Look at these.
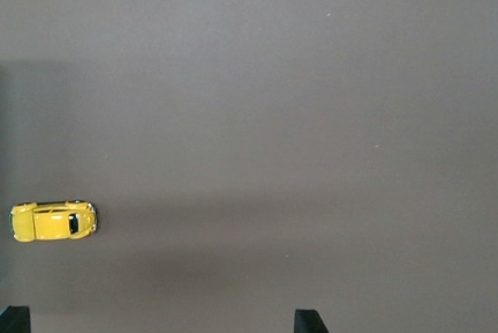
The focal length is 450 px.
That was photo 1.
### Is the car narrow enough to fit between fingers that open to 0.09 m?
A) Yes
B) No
A) Yes

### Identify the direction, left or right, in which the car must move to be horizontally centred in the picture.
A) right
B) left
A) right

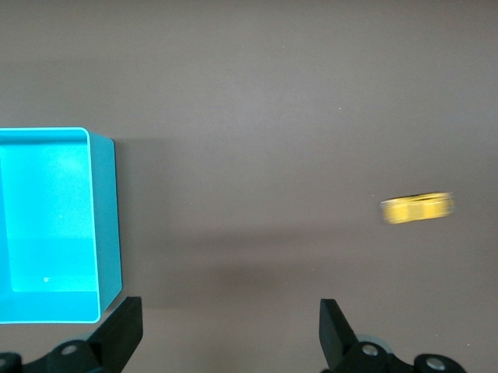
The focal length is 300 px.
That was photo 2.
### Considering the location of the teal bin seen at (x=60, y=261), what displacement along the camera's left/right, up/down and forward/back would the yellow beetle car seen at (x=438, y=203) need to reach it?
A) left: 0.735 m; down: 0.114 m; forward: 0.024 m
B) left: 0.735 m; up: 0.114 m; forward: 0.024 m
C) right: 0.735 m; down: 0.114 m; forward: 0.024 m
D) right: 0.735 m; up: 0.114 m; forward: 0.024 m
A) left: 0.735 m; down: 0.114 m; forward: 0.024 m

